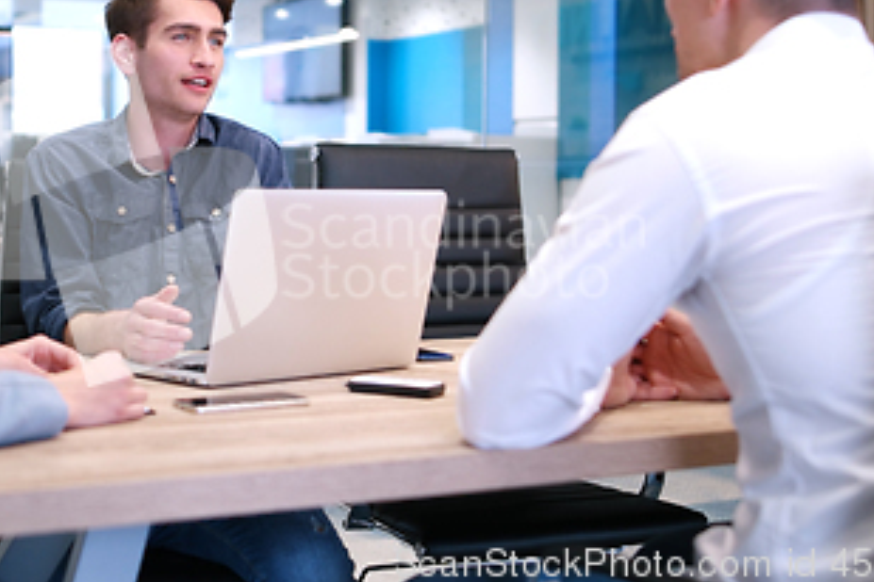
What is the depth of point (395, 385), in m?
1.550
